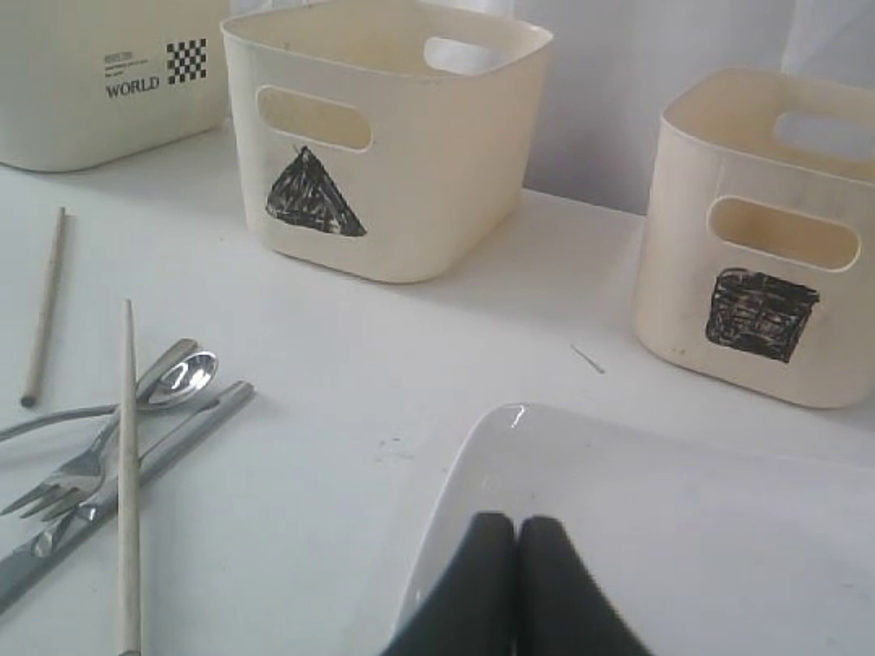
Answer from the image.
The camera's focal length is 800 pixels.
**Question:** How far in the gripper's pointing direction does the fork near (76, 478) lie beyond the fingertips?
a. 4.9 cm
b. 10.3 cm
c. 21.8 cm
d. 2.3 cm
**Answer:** c

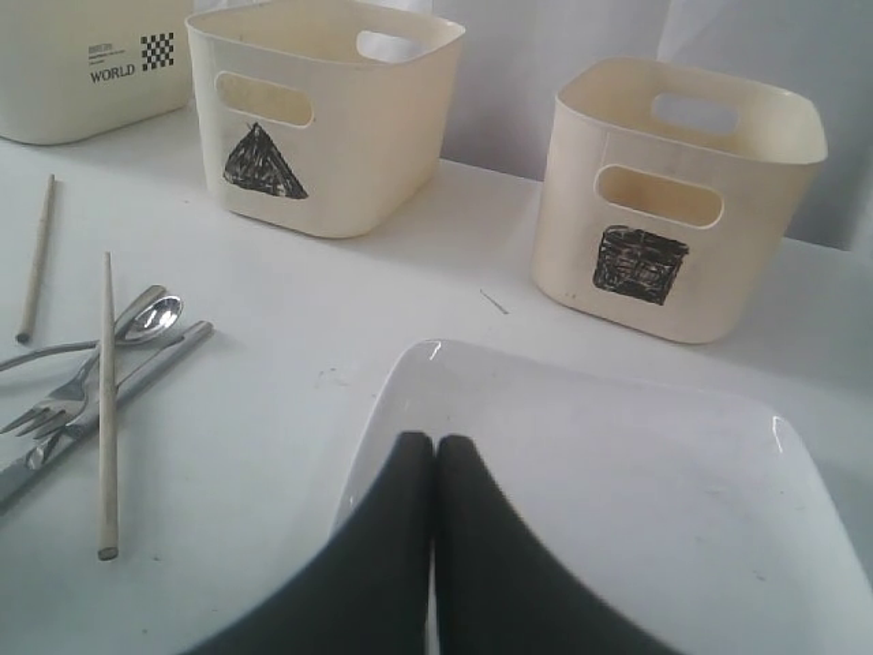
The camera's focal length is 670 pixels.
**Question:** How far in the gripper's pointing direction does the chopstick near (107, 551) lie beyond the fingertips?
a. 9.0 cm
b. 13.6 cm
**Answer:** b

